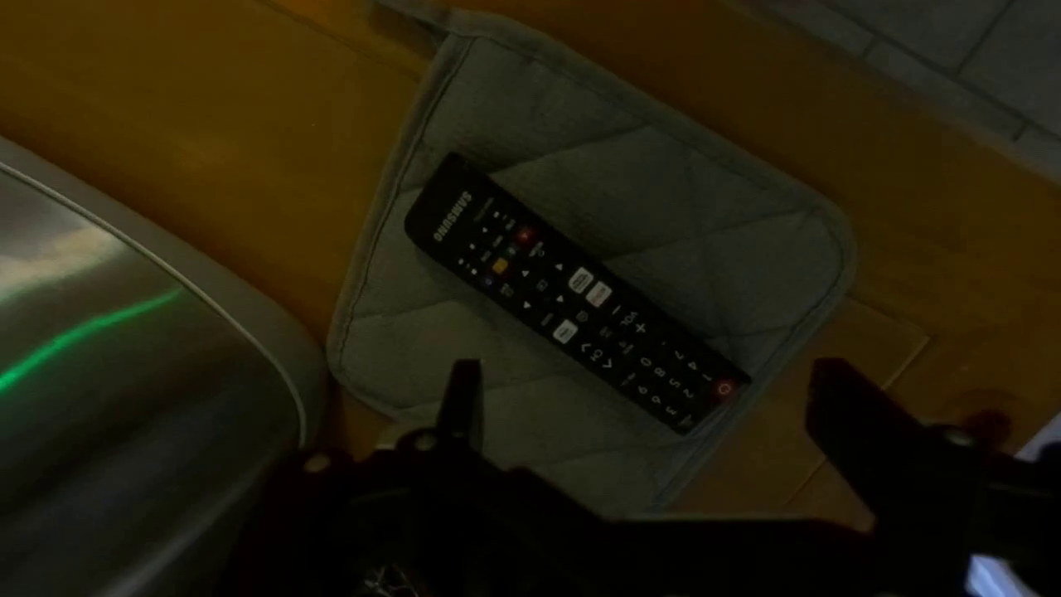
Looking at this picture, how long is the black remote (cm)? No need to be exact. 17 centimeters
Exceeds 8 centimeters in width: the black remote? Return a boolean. false
